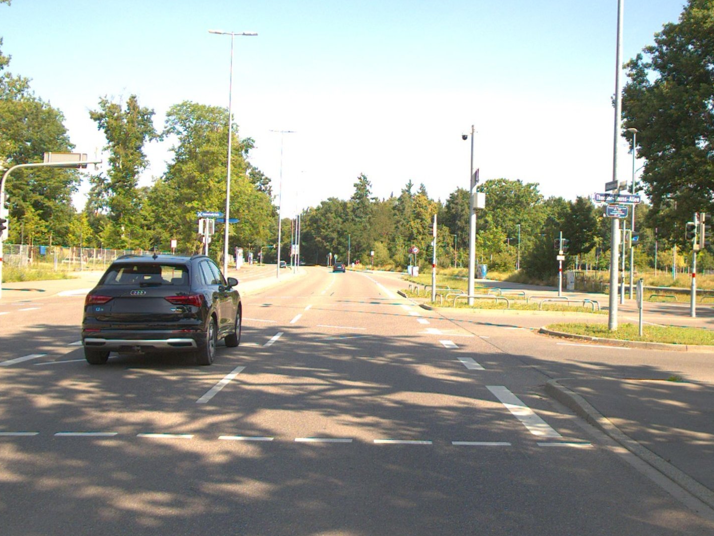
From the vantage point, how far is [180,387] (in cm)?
981

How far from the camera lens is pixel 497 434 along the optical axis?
7.32 metres

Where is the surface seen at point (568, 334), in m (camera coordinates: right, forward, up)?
(4.64, 17.55, -1.39)

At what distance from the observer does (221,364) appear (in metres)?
12.0

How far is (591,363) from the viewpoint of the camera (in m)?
12.9

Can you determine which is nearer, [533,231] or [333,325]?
[333,325]

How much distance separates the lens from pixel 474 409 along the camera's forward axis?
8.60 m

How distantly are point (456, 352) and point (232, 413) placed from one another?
6466 mm

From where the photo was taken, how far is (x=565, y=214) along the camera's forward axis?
60.0 meters

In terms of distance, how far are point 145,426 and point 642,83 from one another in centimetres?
4954

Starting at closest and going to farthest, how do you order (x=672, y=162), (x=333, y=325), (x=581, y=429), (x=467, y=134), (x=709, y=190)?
(x=581, y=429), (x=333, y=325), (x=467, y=134), (x=672, y=162), (x=709, y=190)

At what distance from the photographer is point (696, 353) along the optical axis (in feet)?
49.5

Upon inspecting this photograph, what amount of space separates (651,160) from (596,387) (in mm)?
44961

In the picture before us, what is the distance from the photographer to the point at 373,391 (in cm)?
967

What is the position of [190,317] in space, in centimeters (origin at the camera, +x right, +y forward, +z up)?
(-221, 1077, -62)

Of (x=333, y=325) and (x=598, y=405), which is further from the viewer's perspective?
(x=333, y=325)

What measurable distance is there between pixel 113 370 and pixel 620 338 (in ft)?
33.9

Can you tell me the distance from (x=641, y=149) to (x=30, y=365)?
43.5 meters

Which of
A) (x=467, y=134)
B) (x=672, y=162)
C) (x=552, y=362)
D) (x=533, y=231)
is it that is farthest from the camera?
(x=533, y=231)

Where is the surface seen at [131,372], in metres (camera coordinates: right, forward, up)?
(-3.06, 11.04, -1.34)

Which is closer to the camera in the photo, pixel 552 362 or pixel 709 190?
pixel 552 362

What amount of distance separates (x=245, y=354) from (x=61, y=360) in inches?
110

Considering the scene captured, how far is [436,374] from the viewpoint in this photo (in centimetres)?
1119
